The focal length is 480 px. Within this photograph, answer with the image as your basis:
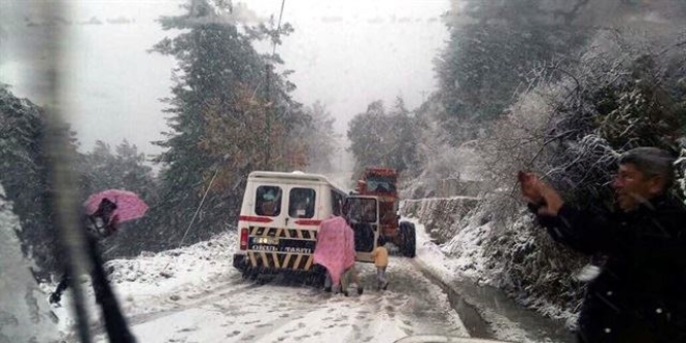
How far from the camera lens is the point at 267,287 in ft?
29.5

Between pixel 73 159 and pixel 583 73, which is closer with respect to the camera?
pixel 73 159

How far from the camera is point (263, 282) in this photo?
9.59 metres

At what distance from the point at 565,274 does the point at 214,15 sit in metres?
17.9

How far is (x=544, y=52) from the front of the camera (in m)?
15.5

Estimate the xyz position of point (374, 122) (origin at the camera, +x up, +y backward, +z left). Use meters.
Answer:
(4.20, -40.44, -2.70)

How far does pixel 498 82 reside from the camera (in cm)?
2034

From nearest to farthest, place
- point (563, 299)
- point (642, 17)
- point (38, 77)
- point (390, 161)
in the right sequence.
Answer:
point (38, 77), point (563, 299), point (642, 17), point (390, 161)

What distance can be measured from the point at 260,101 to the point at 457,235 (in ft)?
32.6

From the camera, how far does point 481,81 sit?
21562mm

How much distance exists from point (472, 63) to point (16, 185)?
1942 centimetres

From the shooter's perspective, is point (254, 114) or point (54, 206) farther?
point (254, 114)

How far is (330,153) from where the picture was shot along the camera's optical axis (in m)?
42.3

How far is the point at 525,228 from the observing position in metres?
9.35

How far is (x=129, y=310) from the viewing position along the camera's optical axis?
6199 mm

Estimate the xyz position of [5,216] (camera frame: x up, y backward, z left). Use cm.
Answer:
(-25, -262, 186)

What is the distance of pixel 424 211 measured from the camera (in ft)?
87.7

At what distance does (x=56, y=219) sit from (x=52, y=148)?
0.24m

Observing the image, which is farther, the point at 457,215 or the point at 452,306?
the point at 457,215

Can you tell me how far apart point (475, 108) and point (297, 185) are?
1451cm

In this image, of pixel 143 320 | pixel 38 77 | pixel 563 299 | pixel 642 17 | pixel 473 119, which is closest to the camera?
pixel 38 77

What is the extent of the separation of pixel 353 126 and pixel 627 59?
35.5 metres

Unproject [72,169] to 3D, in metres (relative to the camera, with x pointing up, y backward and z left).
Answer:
(0.00, -1.46, 0.83)
